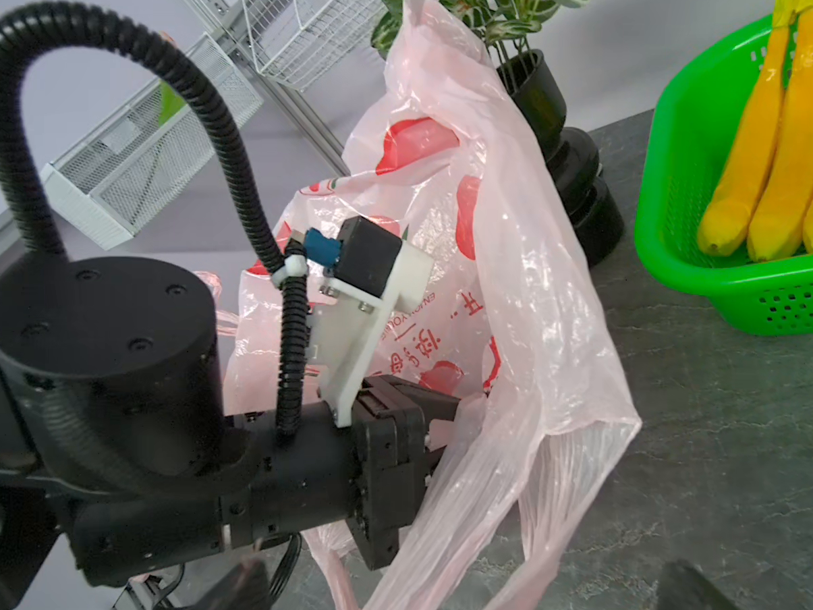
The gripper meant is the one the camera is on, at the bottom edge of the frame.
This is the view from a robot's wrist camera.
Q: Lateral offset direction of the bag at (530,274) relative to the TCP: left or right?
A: right
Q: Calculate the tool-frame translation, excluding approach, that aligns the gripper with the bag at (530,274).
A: right: 0.024 m / up: 0.032 m
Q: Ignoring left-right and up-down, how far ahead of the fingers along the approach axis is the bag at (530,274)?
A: about 0.093 m
